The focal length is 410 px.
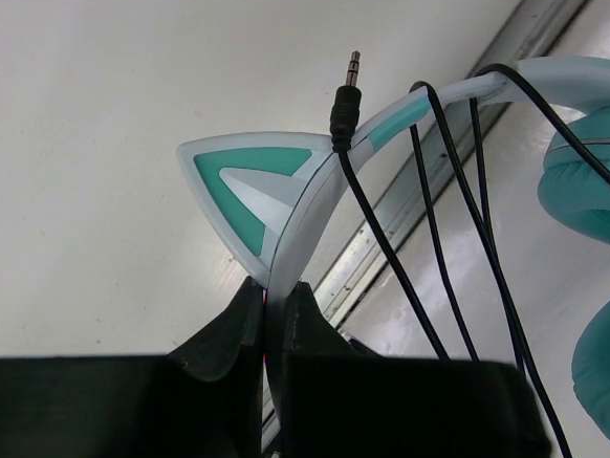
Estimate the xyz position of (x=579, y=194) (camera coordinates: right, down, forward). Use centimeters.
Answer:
(9.6, -1.2, 14.5)

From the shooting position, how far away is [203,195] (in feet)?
0.43

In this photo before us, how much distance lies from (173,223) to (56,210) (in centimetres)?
13.1

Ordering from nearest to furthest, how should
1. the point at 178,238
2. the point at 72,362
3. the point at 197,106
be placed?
the point at 72,362, the point at 197,106, the point at 178,238

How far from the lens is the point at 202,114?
1.263ft

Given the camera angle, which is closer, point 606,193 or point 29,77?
point 606,193

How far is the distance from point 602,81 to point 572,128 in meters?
0.02

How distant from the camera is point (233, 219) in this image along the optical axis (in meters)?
0.13

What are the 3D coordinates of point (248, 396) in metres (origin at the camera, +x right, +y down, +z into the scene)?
(-0.009, 0.028, 0.068)

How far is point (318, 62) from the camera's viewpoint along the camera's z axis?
363mm

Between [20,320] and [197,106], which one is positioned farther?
[20,320]

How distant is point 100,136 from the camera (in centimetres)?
40.3

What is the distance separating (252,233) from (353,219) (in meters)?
0.26

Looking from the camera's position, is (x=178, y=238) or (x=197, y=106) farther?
(x=178, y=238)

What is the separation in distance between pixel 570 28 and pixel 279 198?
12.96 inches

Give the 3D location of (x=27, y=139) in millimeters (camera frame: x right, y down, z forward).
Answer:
(-284, -91, 414)

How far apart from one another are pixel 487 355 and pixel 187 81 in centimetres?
38.1

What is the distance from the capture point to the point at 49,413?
1.18 inches

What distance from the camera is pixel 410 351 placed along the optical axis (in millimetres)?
396

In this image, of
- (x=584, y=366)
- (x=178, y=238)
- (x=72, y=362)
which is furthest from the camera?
(x=178, y=238)

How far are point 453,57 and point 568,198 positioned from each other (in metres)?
0.24

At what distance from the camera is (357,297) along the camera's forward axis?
400 millimetres

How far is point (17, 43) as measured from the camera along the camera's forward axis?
1.302 ft
